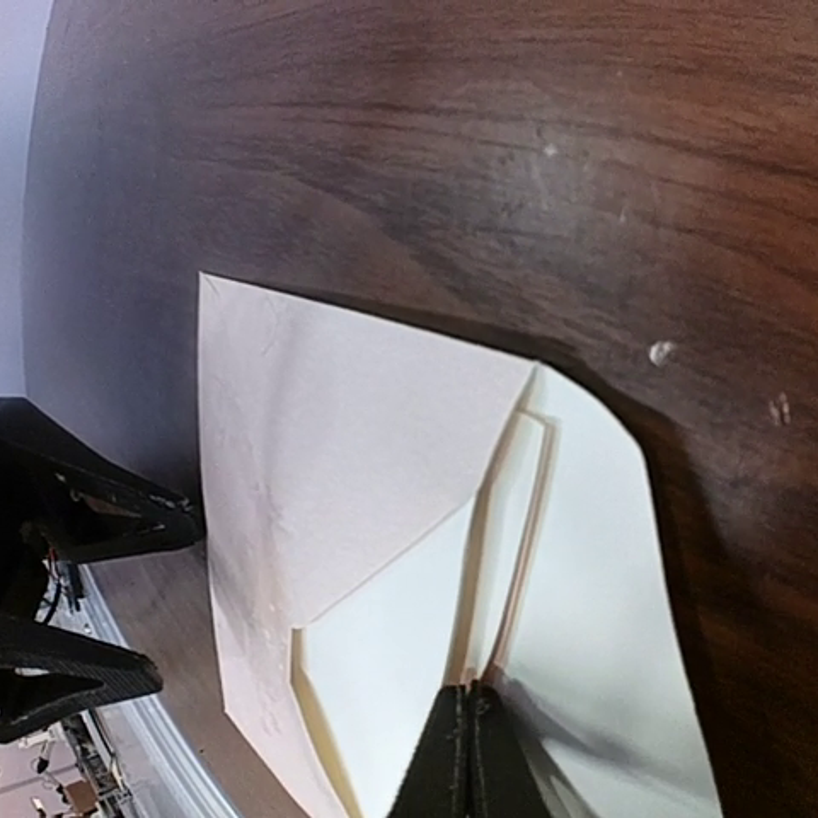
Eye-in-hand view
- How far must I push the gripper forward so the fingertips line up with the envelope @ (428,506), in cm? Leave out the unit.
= 1.6
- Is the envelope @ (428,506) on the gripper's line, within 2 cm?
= nope
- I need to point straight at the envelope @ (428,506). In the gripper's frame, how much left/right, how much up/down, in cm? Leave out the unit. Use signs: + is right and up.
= -0.6, 3.4
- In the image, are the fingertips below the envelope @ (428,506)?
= yep
